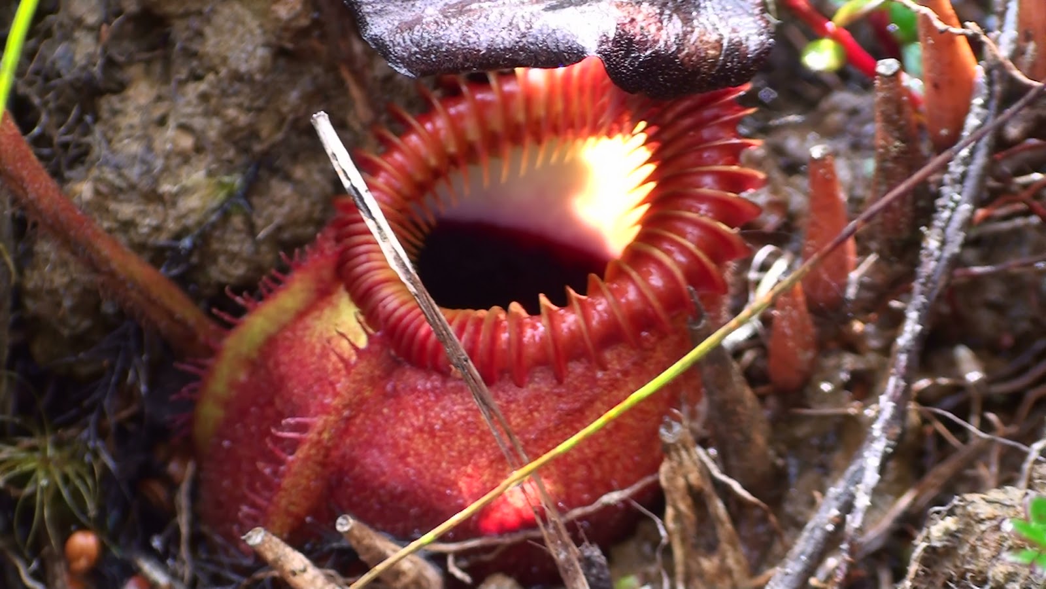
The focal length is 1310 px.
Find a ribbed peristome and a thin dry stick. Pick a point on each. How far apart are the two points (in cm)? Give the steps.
Ribbed peristome: at (552, 125), depth ≈ 25.4 cm
Thin dry stick: at (924, 301), depth ≈ 23.2 cm
Gap in the image plane ≈ 7.3 cm
Depth gap = 25.4 - 23.2 = 2.2 cm
Distance = √(gap in the image plane² + depth gap²) = √(7.3² + 2.2²) = 7.6 cm
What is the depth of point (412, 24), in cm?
22.0
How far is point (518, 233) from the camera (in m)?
0.28
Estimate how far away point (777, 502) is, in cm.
25.6
